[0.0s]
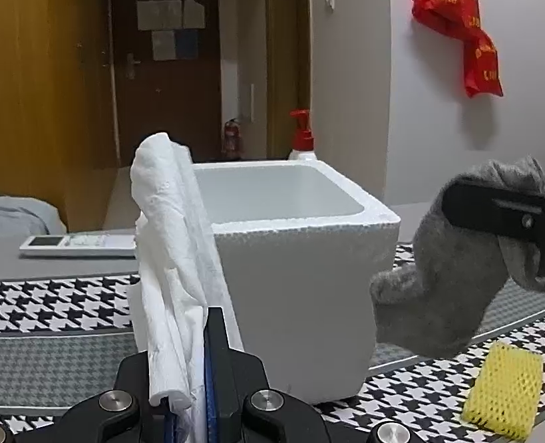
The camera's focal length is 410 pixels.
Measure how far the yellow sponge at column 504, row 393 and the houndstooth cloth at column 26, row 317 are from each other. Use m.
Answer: 0.50
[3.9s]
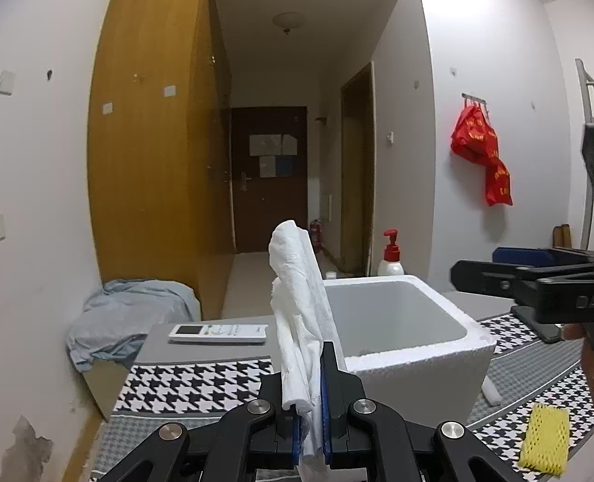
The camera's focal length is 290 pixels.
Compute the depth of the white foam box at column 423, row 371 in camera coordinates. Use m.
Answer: 0.18
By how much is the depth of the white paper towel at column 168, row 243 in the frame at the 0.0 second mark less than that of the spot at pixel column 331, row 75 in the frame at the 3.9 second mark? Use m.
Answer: 2.95
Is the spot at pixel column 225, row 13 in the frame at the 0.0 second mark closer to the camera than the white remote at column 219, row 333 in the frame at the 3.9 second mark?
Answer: no
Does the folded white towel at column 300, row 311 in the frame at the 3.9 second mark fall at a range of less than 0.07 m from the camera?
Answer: no
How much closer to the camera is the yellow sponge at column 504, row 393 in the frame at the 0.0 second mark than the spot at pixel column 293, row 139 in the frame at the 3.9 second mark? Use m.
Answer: 3.46
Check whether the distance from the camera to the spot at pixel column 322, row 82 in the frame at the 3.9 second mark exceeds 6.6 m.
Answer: no
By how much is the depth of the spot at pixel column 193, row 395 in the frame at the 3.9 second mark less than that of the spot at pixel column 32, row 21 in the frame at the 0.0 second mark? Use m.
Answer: 0.78
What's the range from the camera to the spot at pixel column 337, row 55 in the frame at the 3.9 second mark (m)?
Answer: 2.74
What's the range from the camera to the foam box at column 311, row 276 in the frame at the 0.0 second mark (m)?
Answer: 0.26
